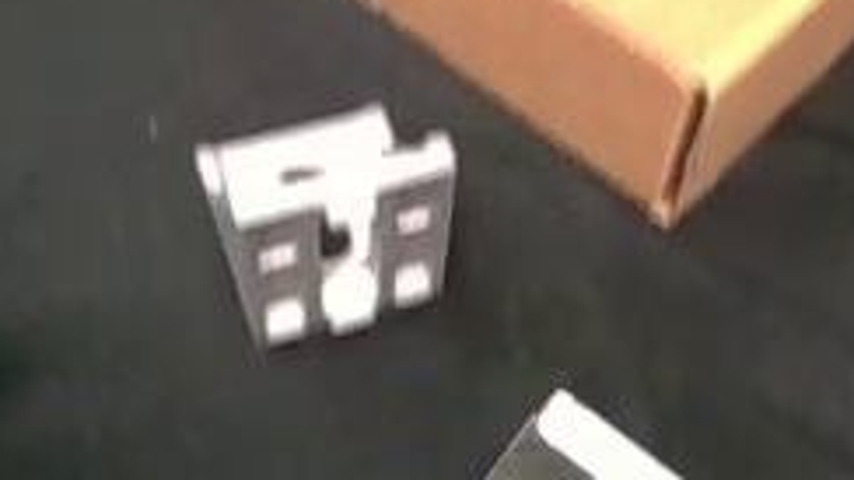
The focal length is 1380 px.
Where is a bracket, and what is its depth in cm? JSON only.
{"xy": [330, 211], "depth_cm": 21.0}
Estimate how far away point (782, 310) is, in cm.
25.6
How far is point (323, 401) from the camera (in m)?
0.230
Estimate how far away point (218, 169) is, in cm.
24.8
